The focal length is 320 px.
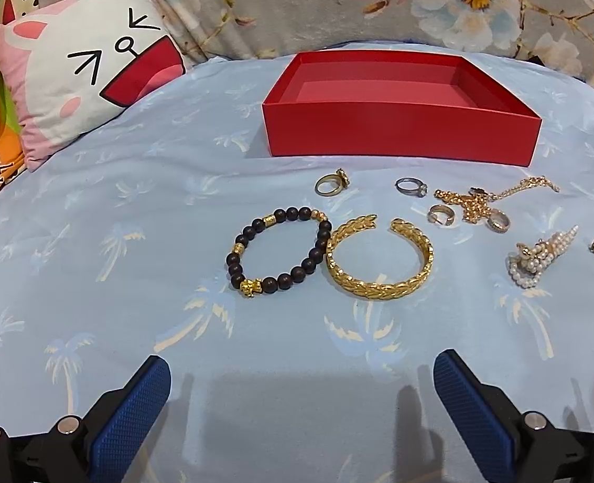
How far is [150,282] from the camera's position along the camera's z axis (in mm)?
180

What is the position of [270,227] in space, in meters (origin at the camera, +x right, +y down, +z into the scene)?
(-0.017, -0.009, 0.204)

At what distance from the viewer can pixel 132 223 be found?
22.6 centimetres

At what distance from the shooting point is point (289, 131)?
254mm

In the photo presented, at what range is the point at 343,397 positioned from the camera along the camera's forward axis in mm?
121

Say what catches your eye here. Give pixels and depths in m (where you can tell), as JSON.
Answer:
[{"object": "gold ring", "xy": [331, 182]}, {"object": "gold cuff bangle", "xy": [377, 258]}, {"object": "red box", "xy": [398, 103], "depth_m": 0.222}, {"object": "tangled gold chain", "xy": [487, 197]}, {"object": "cat-face pillow", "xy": [89, 72], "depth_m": 0.399}, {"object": "dark bead bracelet", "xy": [278, 253]}]

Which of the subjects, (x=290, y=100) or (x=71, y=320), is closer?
(x=71, y=320)

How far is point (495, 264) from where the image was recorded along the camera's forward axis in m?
0.161

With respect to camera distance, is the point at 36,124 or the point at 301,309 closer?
the point at 301,309

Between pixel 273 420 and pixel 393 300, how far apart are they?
8.1 centimetres

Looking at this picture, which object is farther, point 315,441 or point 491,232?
point 491,232

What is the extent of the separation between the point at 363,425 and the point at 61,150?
1.881 ft

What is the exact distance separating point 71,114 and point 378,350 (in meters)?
0.550

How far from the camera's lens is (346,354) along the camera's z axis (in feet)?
0.445

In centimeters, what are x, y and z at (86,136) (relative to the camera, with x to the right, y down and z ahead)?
(-34.8, -17.9, 43.1)

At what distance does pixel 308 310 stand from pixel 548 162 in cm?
28.2

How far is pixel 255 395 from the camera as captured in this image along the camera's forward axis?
0.412ft

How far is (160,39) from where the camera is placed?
0.484m
